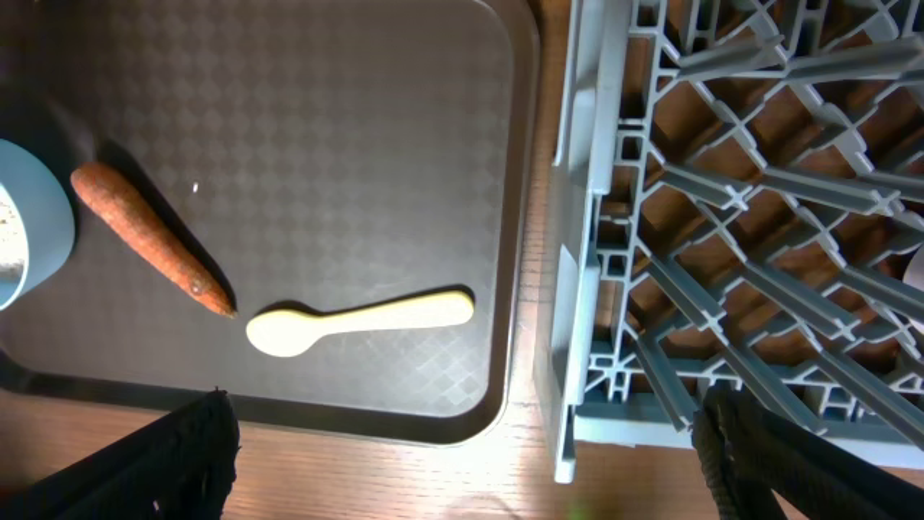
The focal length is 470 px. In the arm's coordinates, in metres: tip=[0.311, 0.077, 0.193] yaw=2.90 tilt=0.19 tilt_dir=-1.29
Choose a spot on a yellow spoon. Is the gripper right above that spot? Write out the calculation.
Yellow spoon: pixel (283, 331)
Going straight down, the gripper lands at: (491, 229)
Error right in the image ≈ -0.139 m
Error up in the image ≈ -0.074 m
Image right, in the arm's axes = (cos(yaw), sin(yaw)) = (cos(2.90), sin(2.90)) = (-0.971, 0.239)
Image up, in the arm's axes = (-sin(yaw), cos(yaw)) = (-0.239, -0.971)
Move = error right × image right + error up × image up = -0.139 × (-0.971, 0.239) + (-0.074) × (-0.239, -0.971) = (0.153, 0.039) m
Goal = tip + move = (0.311, 0.077) + (0.153, 0.039) = (0.464, 0.116) m
Distance to move = √(0.153² + 0.039²) = 0.158 m
Lined up (within 0.02 m)? 0.158 ≥ 0.02, so no
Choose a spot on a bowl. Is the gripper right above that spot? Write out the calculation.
Bowl: pixel (31, 187)
Going straight down, the gripper lands at: (491, 229)
Error right in the image ≈ -0.282 m
Error up in the image ≈ 0.024 m
Image right, in the arm's axes = (cos(yaw), sin(yaw)) = (cos(2.90), sin(2.90)) = (-0.971, 0.239)
Image up, in the arm's axes = (-sin(yaw), cos(yaw)) = (-0.239, -0.971)
Move = error right × image right + error up × image up = -0.282 × (-0.971, 0.239) + 0.024 × (-0.239, -0.971) = (0.268, -0.091) m
Goal = tip + move = (0.311, 0.077) + (0.268, -0.091) = (0.579, -0.014) m
Distance to move = √(0.268² + (-0.091)²) = 0.283 m
Lined up (within 0.02 m)? 0.283 ≥ 0.02, so no
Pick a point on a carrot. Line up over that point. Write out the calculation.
Carrot: pixel (107, 192)
Going straight down, the gripper lands at: (491, 229)
Error right in the image ≈ -0.233 m
Error up in the image ≈ 0.021 m
Image right, in the arm's axes = (cos(yaw), sin(yaw)) = (cos(2.90), sin(2.90)) = (-0.971, 0.239)
Image up, in the arm's axes = (-sin(yaw), cos(yaw)) = (-0.239, -0.971)
Move = error right × image right + error up × image up = -0.233 × (-0.971, 0.239) + 0.021 × (-0.239, -0.971) = (0.221, -0.076) m
Goal = tip + move = (0.311, 0.077) + (0.221, -0.076) = (0.532, 0.001) m
Distance to move = √(0.221² + (-0.076)²) = 0.234 m
Already lined up (within 0.02 m)? 0.234 ≥ 0.02, so no
